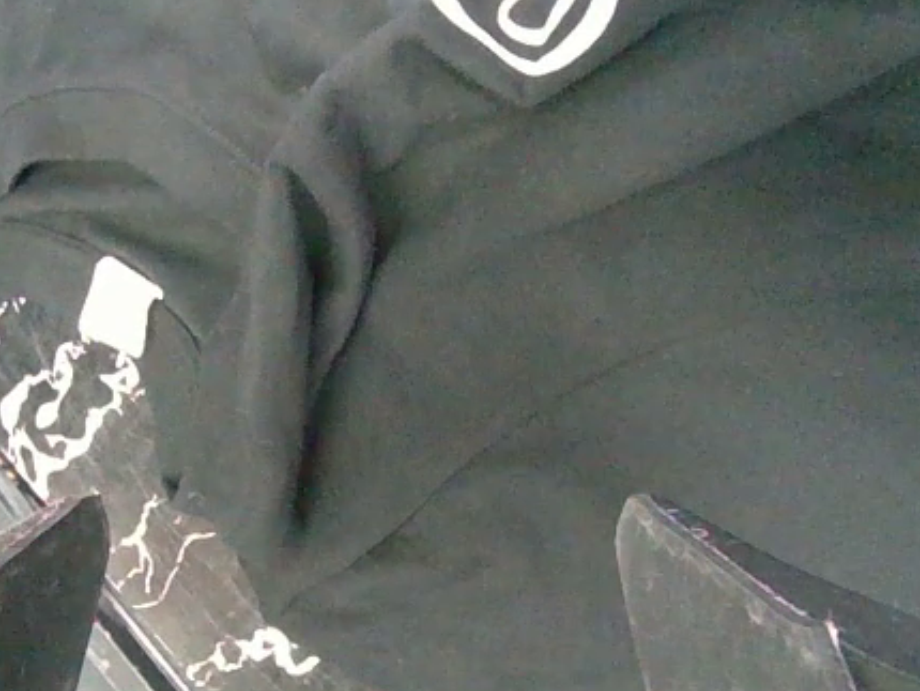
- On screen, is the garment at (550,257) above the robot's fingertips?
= yes
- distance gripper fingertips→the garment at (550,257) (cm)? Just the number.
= 12.4
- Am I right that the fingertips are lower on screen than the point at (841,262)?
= yes
